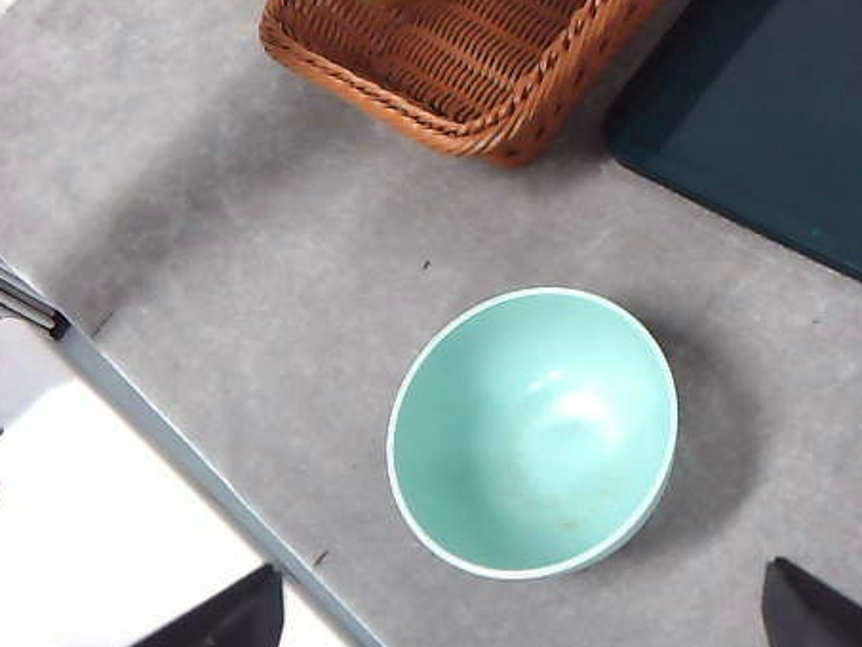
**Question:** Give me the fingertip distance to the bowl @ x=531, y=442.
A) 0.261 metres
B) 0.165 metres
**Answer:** A)

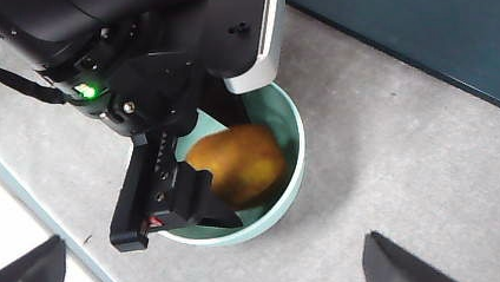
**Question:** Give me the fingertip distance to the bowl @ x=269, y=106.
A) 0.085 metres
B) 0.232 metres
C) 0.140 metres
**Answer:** B)

